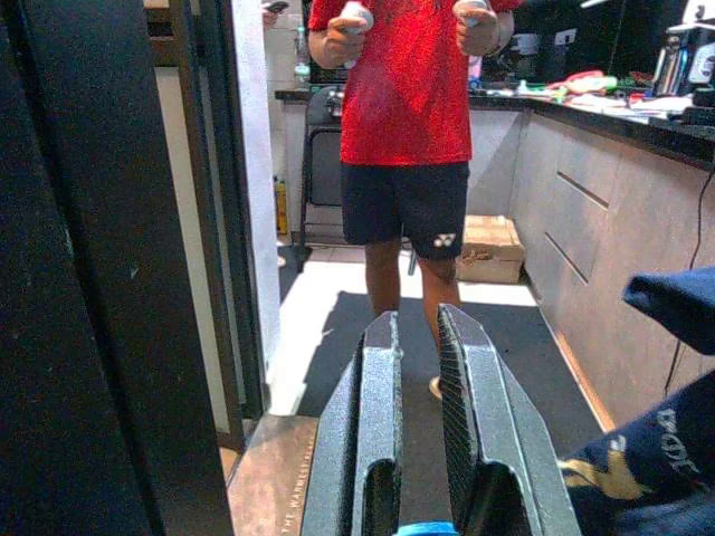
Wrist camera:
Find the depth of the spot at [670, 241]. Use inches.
~38.3 inches
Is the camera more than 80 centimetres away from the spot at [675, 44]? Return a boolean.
true
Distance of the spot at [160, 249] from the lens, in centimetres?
~28.6 centimetres
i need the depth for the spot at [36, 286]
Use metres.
~0.184 metres
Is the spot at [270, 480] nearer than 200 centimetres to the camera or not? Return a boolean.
true
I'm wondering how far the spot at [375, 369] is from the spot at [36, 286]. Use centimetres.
~16.7 centimetres
